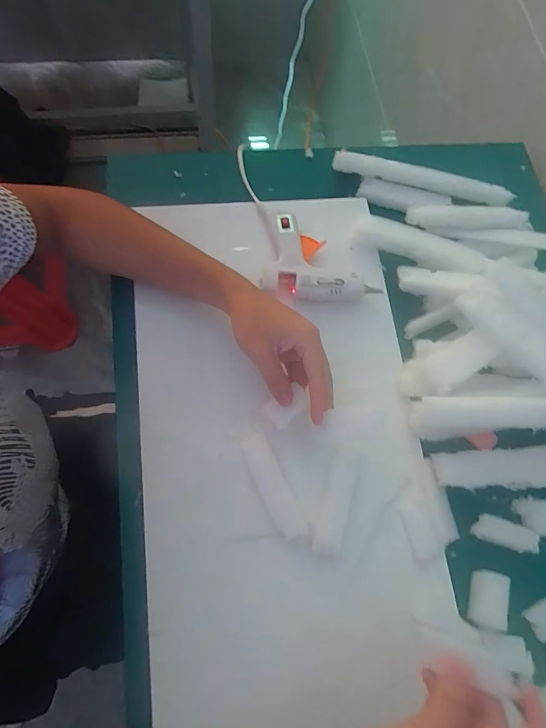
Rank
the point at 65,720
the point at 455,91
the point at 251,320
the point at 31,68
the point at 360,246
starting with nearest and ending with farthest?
the point at 251,320, the point at 360,246, the point at 65,720, the point at 455,91, the point at 31,68

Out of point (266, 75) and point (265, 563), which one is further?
point (266, 75)

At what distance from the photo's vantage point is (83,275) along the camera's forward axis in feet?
3.51

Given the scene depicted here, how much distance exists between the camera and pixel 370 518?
0.40m

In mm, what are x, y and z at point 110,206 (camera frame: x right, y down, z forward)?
(-167, -162, 391)

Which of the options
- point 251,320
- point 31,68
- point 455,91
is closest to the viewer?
point 251,320

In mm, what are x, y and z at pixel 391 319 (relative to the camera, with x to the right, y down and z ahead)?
(139, -52, 448)

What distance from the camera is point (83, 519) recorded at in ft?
1.60

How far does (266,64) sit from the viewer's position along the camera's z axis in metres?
1.49

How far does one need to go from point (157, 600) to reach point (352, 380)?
0.30 meters

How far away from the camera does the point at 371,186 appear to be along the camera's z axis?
51.1 centimetres

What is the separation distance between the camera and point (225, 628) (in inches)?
14.83

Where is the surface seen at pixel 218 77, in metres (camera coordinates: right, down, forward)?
(-0.220, -1.152, 1.532)

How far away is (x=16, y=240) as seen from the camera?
0.34m

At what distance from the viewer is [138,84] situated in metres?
1.41

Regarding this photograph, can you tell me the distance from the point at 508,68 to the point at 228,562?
49.81 inches

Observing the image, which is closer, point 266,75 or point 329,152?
point 329,152

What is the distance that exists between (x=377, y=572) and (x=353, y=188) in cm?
46.0

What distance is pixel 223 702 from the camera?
0.36m

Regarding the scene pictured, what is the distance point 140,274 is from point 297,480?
271mm

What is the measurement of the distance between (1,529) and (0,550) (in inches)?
0.93

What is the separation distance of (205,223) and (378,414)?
1.010 ft
